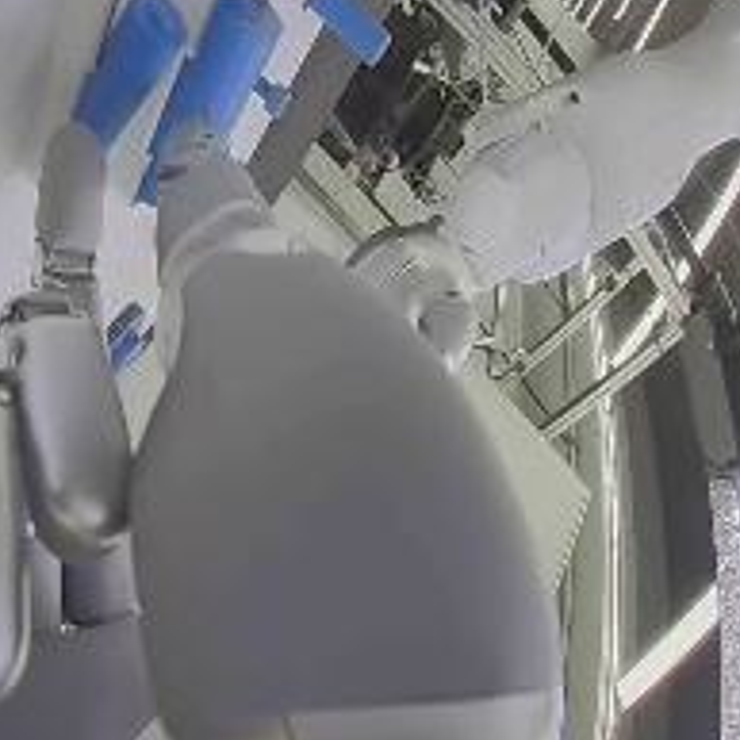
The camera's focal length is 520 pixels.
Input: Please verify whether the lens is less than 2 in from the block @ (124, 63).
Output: No
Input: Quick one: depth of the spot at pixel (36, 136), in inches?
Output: It's 4 in away.
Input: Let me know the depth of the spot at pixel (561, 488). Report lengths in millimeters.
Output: About 1478 mm.
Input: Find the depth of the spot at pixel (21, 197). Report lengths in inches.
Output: Depth: 4 in.
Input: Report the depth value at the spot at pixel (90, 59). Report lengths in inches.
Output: Somewhere near 4 in.
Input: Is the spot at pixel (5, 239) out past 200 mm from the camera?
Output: No
